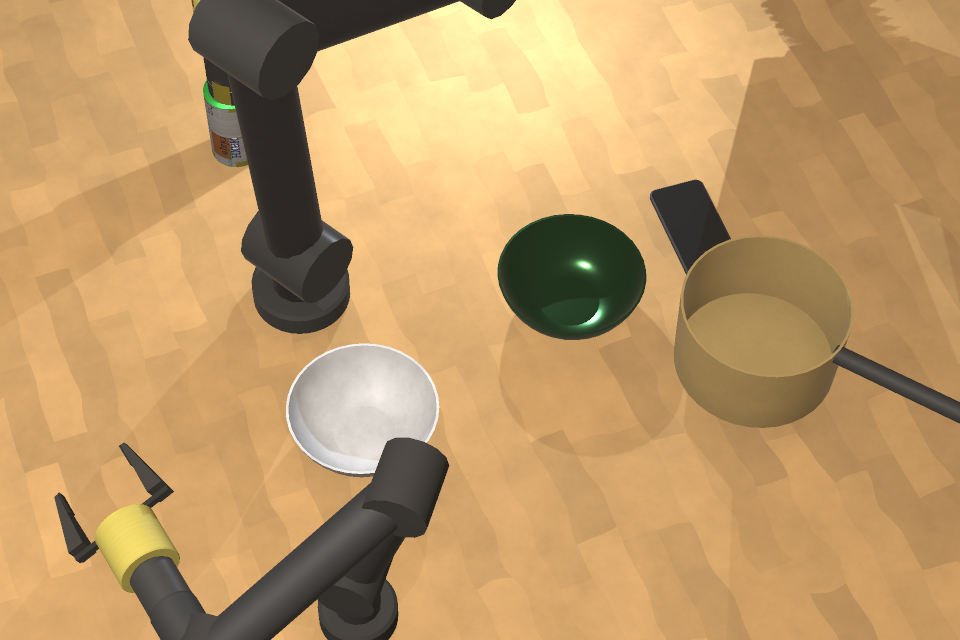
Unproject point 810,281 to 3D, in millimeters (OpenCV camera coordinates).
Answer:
(396, -46, 2352)

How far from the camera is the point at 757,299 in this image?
2.41 m

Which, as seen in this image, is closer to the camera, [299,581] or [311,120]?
[299,581]

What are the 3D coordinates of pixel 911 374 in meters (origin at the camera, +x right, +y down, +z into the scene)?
(0.517, 0.065, 2.355)

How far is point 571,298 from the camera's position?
2.40 meters

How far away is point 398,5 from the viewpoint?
209.8 centimetres

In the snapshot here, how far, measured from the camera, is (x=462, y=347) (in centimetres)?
236.7

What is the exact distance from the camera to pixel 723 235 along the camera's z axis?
2.46m

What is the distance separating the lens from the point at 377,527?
1870mm

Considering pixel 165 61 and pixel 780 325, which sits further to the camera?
pixel 165 61

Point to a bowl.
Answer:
[359,406]

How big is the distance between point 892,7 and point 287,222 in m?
0.97

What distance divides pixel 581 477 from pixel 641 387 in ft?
0.47

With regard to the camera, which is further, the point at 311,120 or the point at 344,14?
the point at 311,120

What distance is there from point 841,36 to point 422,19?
0.57m

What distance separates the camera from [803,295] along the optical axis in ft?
7.80

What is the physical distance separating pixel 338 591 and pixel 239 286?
0.52 metres

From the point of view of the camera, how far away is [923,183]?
252.0 cm
